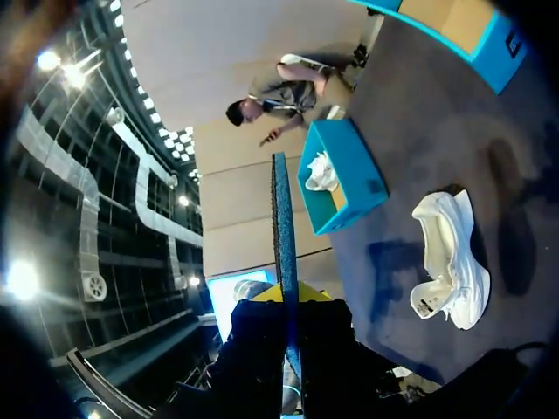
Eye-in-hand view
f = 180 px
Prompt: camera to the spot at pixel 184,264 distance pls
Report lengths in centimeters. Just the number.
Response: 525.2

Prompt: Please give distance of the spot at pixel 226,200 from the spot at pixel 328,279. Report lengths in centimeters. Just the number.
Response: 165.2

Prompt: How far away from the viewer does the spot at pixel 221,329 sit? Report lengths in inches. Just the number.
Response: 60.3

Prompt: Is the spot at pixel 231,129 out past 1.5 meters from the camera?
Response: Yes.

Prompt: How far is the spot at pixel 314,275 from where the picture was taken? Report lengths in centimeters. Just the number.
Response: 199.1

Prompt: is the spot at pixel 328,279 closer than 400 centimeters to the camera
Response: Yes.

